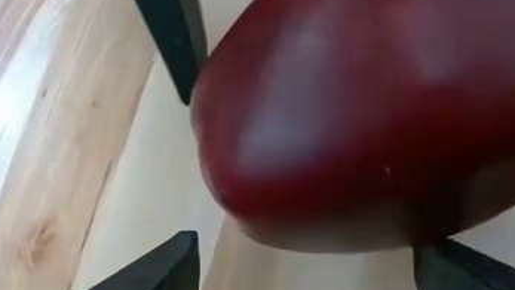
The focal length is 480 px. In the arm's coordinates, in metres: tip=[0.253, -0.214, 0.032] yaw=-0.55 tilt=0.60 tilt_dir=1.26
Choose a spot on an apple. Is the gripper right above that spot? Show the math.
Apple: pixel (395, 97)
Where the gripper would land: (310, 250)
Error right in the picture ≈ 0.017 m
Error up in the picture ≈ 0.022 m
Picture right, in the arm's axes = (cos(yaw), sin(yaw)) = (cos(-0.55), sin(-0.55)) = (0.853, -0.523)
Picture up, in the arm's axes = (-sin(yaw), cos(yaw)) = (0.523, 0.853)
Move = error right × picture right + error up × picture up = 0.017 × (0.853, -0.523) + 0.022 × (0.523, 0.853) = (0.026, 0.010) m
New position = tip + move = (0.253, -0.214) + (0.026, 0.010) = (0.279, -0.204) m
Length of the move = √(0.026² + 0.010²) = 0.028 m
Lined up (within 0.02 m)? 0.028 ≥ 0.02, so no
